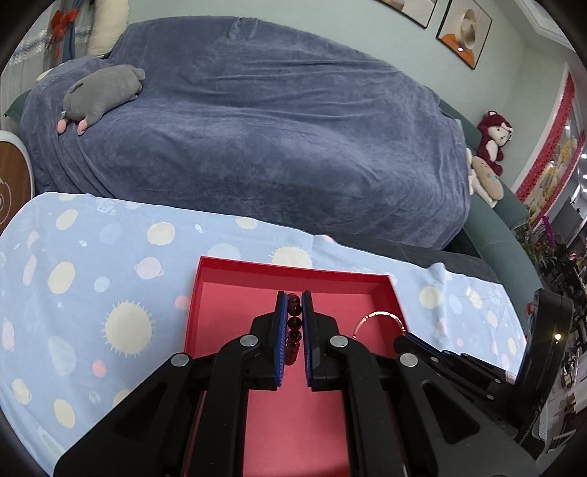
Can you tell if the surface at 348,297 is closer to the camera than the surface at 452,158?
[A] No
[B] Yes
[B]

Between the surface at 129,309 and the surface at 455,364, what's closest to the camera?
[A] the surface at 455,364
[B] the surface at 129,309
[A]

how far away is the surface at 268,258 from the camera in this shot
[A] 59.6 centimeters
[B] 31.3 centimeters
[B]

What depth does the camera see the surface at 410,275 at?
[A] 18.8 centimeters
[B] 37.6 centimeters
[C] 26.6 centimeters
[B]

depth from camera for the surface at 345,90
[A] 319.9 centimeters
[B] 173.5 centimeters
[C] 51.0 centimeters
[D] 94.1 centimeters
[D]

